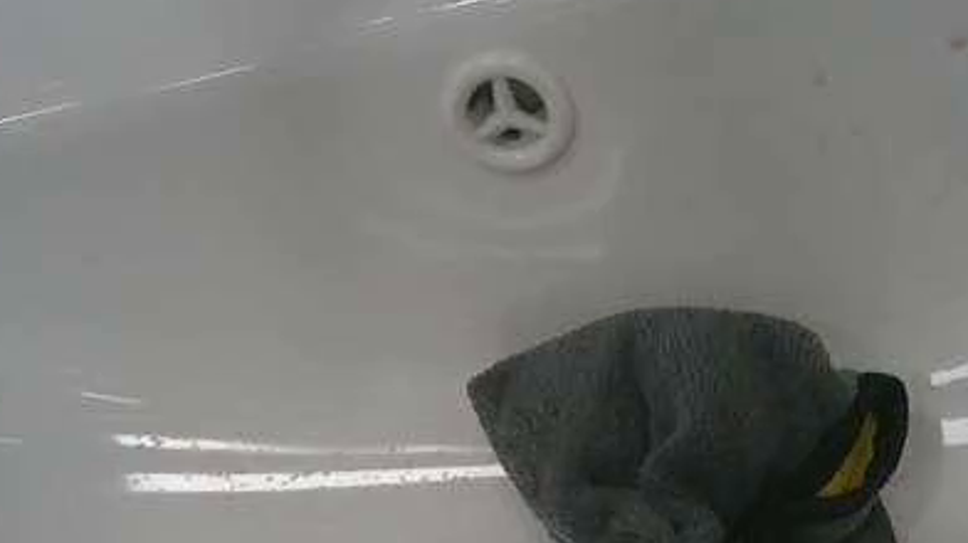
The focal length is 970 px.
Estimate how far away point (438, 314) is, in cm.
24.4
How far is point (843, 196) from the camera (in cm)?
21.1
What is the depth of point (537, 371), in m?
0.223
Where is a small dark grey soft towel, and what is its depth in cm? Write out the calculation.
Pixel: (643, 428)
Endpoints: (547, 525), (733, 311)
Apparent size = sqrt((733 - 547)**2 + (525 - 311)**2) = 284 px
Actual size ~ 6.2 cm
Depth = focal length * actual size / apparent size = 970 * 6.2 / 284 = 21.2 cm
